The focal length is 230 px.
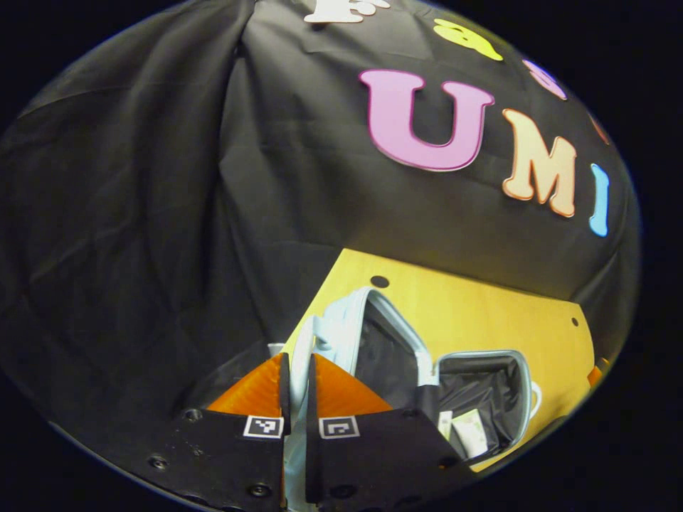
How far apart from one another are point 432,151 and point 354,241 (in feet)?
1.234

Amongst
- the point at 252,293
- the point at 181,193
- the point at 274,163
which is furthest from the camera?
the point at 252,293

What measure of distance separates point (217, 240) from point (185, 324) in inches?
12.29

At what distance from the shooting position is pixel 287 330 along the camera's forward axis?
90.4cm

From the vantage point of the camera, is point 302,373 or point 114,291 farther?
point 114,291

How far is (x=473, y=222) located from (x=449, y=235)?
8.5 cm

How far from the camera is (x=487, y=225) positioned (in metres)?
0.541

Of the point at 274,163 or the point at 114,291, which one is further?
the point at 274,163

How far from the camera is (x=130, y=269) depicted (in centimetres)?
34.9

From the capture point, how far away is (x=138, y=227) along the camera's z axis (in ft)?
1.162

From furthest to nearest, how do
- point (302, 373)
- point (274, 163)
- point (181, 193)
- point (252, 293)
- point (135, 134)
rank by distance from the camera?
point (252, 293), point (274, 163), point (181, 193), point (135, 134), point (302, 373)

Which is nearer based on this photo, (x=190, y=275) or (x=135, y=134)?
(x=135, y=134)

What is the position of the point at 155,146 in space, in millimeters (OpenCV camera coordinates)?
(-403, -296, 327)

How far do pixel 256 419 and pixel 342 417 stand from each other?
0.033 meters

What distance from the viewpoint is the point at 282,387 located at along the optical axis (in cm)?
9.2

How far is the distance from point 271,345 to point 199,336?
0.399 metres

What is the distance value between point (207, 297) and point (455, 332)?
0.710m

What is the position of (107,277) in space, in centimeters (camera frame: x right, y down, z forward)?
(-49.3, 5.0, 28.8)

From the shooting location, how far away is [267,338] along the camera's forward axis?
907 millimetres

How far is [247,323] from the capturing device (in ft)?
2.559

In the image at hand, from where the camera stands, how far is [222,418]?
5.5 cm

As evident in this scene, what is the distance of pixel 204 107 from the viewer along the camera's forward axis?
0.387 m

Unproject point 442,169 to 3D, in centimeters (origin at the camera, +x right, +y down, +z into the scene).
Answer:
(26.0, -24.0, 49.3)
